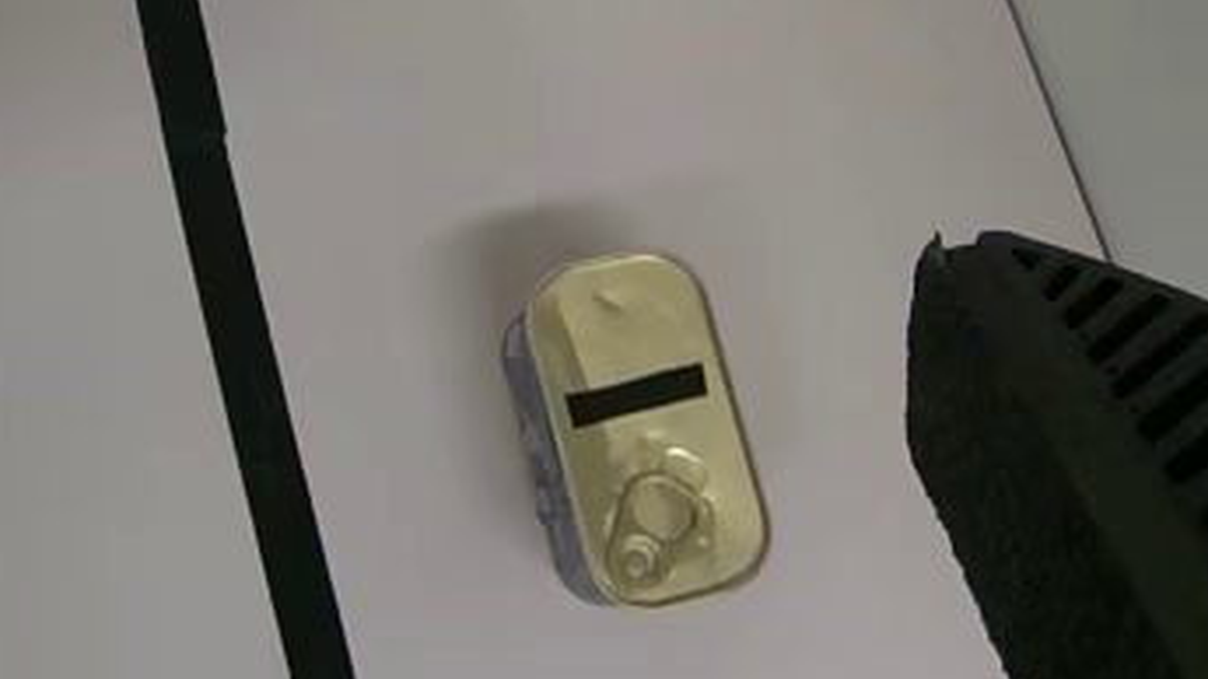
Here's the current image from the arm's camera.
For the tin at (642,435), the width is 6.3 centimeters.
In this image, the depth of the tin at (642,435) is roughly 39.6 centimeters.
